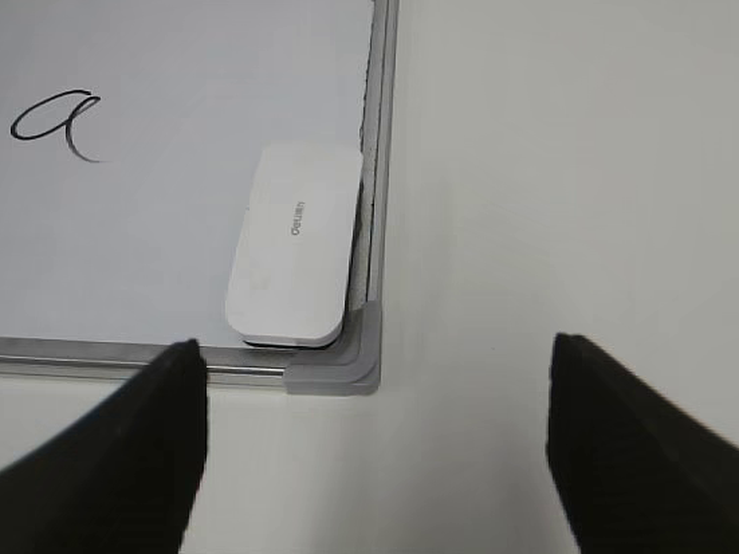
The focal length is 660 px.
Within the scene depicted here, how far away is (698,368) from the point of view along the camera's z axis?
0.345m

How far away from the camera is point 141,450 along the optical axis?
0.300 ft

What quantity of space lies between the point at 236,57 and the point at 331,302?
244mm

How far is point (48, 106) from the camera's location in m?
0.461

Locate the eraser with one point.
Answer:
(294, 246)

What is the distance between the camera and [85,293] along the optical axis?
37.7 centimetres

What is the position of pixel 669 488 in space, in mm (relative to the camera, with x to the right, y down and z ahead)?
(35, 25, 78)

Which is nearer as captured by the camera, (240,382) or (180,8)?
(240,382)

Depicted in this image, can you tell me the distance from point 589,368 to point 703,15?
0.501 m

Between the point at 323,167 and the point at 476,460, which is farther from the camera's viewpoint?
the point at 323,167

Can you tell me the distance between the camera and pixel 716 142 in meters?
0.427

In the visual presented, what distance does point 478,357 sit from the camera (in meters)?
0.353

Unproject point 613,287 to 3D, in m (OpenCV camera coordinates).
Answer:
(0.138, 0.006, 0.373)

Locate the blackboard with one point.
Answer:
[192,67]

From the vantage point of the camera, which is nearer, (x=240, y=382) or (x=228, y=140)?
(x=240, y=382)

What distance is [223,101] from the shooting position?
45.9cm

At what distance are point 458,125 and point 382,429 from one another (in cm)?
21.8

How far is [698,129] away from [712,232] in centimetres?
8.6

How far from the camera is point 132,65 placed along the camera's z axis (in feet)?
1.582
